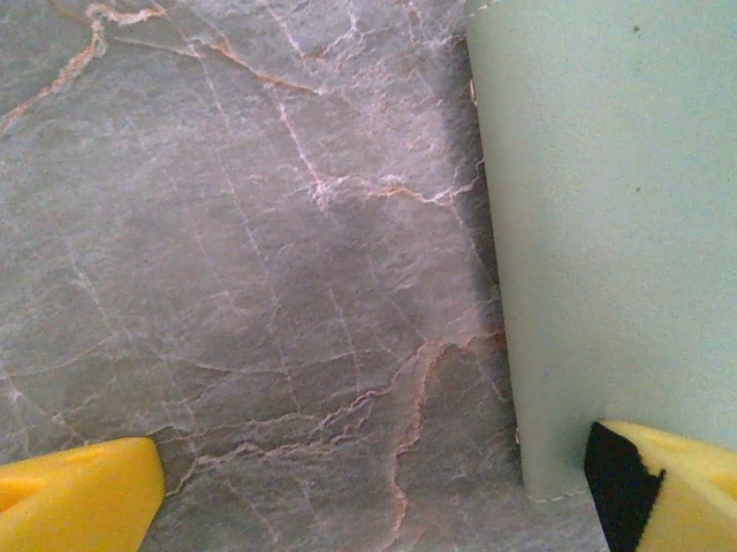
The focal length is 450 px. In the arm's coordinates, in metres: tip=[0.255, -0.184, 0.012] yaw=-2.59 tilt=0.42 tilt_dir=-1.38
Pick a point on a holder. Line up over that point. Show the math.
Holder: at (610, 230)
Going straight down, the gripper lands at: (365, 435)
Offset right in the image: about 0.043 m
Offset up in the image: about 0.043 m
Image right, in the arm's axes = (cos(yaw), sin(yaw)) = (cos(-2.59), sin(-2.59)) = (-0.852, -0.524)
Image up, in the arm's axes = (-sin(yaw), cos(yaw)) = (0.524, -0.852)
Move = offset right * image right + offset up * image up = 0.043 * (-0.852, -0.524) + 0.043 * (0.524, -0.852) = (-0.014, -0.059) m
New position = tip + move = (0.255, -0.184) + (-0.014, -0.059) = (0.241, -0.243) m
Distance to move = sqrt((-0.014)^2 + (-0.059)^2) = 0.061 m
Lined up before the move (within 0.02 m)? 0.061 >= 0.02, so no
